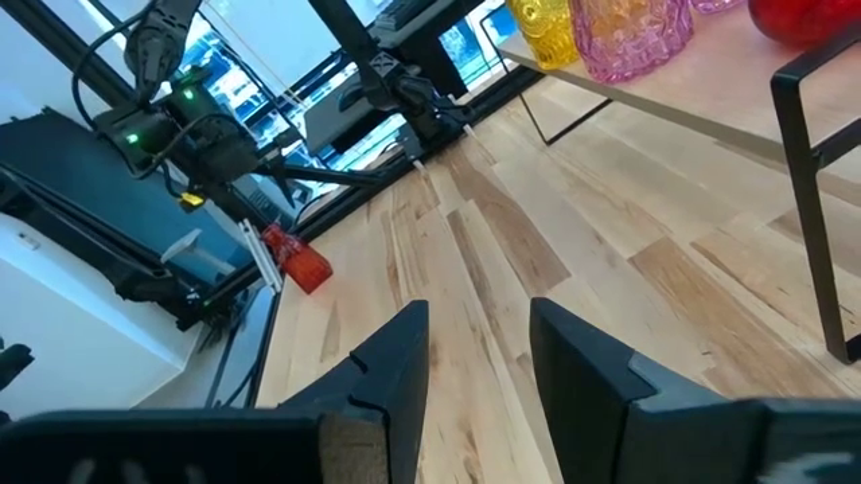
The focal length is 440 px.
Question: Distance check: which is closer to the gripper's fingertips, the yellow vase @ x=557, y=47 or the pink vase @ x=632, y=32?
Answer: the pink vase

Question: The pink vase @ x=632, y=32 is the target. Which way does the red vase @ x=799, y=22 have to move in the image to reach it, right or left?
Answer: left

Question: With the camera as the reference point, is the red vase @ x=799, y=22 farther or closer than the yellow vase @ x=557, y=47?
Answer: closer

